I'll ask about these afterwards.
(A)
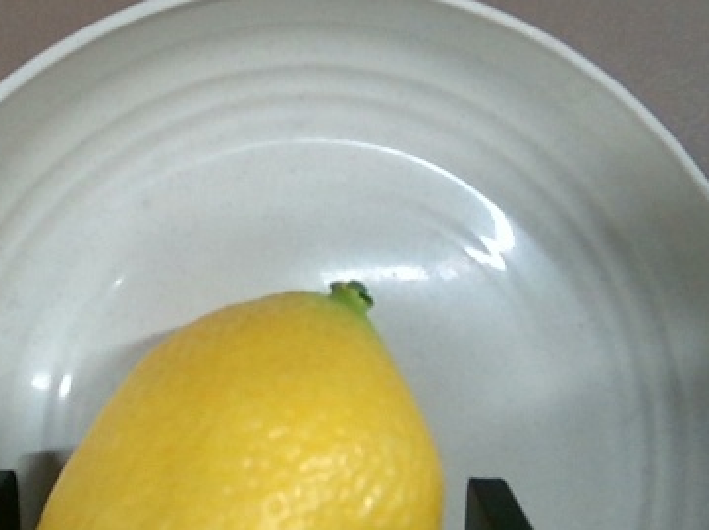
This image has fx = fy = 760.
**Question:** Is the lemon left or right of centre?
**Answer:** Left

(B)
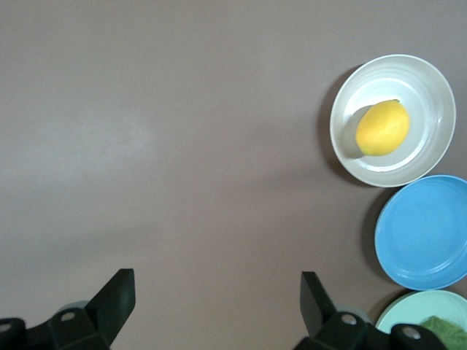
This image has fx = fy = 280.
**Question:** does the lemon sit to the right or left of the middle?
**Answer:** Right

